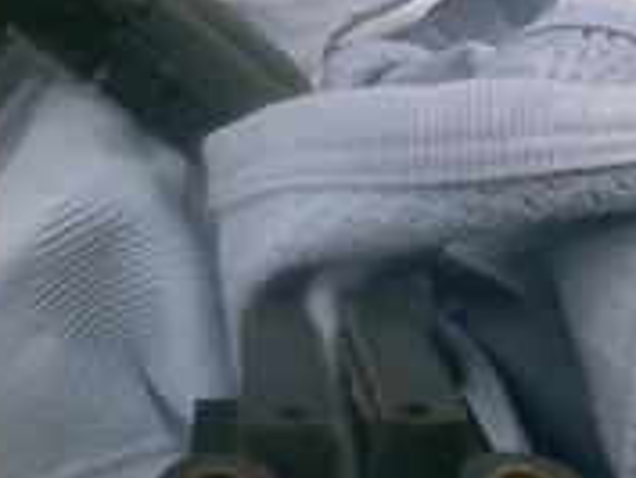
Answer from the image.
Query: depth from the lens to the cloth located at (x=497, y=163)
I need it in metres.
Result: Roughly 0.09 m from the viewpoint.
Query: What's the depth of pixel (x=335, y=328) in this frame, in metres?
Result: I'd say 0.10 m.
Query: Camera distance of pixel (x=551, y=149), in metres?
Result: Around 0.09 m.
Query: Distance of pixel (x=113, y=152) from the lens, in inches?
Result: Pixel (x=113, y=152) sits about 6 in away.
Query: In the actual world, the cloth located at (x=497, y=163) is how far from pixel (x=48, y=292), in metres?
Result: Straight line: 0.08 m.
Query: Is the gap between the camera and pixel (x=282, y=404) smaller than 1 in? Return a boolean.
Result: False
